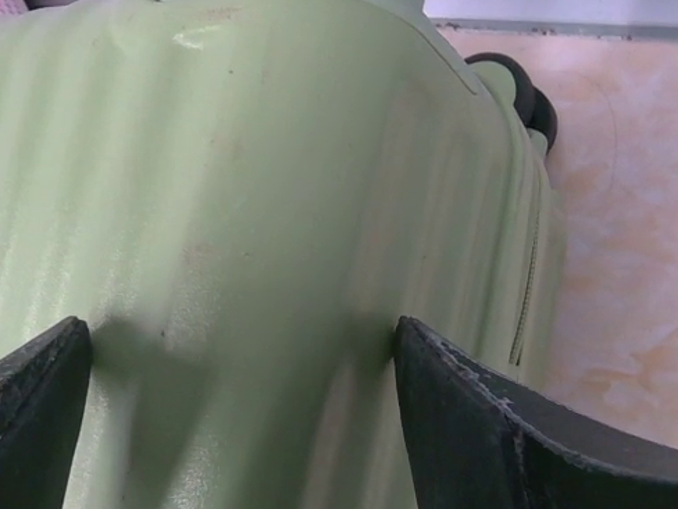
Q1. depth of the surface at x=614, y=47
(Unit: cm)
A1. It's about 34.3cm away.

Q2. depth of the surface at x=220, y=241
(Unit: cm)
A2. The depth is 13.3cm.

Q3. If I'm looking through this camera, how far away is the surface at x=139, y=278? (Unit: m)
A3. 0.141m, roughly.

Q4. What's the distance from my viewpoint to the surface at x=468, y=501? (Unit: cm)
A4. It's roughly 10.0cm from the lens.

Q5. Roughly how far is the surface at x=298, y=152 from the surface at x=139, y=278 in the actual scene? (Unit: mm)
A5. Approximately 49mm.

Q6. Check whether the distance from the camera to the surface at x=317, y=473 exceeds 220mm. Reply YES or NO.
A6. NO

